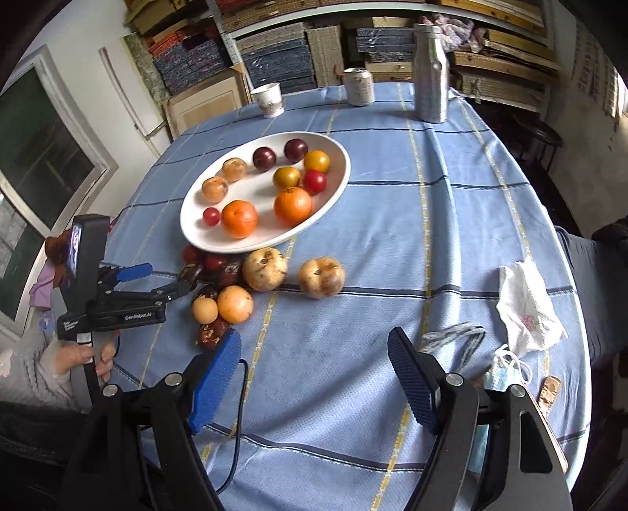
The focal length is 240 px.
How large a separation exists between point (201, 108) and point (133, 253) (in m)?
1.301

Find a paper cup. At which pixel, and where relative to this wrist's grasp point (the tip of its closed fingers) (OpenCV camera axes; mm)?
(269, 100), offset (-115, -447, 351)

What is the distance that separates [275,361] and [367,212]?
0.656 ft

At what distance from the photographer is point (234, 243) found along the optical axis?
29.2 cm

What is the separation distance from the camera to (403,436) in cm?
15.1

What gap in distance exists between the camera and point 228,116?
0.615 metres

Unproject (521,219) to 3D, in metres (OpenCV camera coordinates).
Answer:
(0.263, -0.062, 0.221)

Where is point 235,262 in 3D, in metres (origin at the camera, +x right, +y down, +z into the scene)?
(-0.086, -0.006, 0.250)

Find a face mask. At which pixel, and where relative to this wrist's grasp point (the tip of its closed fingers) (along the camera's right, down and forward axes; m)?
[504, 368], offset (0.148, 0.043, 0.005)

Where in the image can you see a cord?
(455,333)

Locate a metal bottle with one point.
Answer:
(430, 73)

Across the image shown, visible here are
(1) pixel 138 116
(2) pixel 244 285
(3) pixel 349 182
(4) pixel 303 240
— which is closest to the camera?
(2) pixel 244 285

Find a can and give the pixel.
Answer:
(358,86)

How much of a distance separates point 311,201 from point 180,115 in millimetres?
1560

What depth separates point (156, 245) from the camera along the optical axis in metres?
0.360

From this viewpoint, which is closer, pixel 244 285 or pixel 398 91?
pixel 244 285

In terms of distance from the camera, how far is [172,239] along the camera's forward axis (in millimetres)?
354

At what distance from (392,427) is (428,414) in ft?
0.409

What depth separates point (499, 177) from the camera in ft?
0.864

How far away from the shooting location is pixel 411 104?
43.5 cm

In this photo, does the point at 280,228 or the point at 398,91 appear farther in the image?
the point at 398,91

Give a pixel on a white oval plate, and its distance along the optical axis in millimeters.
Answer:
(251, 189), 350 millimeters

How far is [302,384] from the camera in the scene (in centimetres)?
20.1
